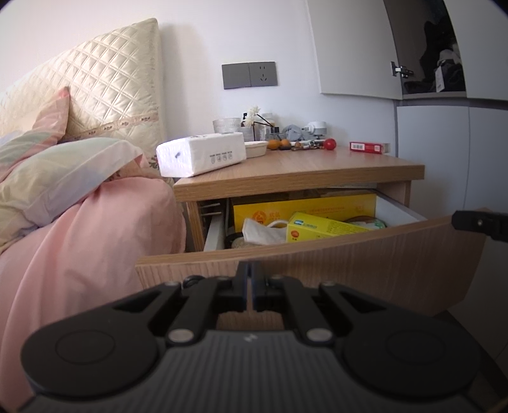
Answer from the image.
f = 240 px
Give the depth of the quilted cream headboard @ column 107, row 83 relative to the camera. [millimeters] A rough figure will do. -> Approximately 481mm.
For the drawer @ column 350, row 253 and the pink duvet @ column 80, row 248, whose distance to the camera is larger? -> The pink duvet.
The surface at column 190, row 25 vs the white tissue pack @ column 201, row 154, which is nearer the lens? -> The white tissue pack @ column 201, row 154.
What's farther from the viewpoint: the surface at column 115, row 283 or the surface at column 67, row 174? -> The surface at column 67, row 174.
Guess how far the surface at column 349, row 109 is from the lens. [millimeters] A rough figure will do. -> Approximately 708mm.
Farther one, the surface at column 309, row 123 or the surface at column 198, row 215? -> The surface at column 309, row 123.
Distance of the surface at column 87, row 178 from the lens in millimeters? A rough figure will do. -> Approximately 314mm.
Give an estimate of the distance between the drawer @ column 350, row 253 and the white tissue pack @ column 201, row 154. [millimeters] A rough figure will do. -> Approximately 258mm.
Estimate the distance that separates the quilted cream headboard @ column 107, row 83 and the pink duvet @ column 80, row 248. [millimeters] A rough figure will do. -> Approximately 516mm.
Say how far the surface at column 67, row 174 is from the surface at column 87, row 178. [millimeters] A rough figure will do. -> Approximately 40mm.
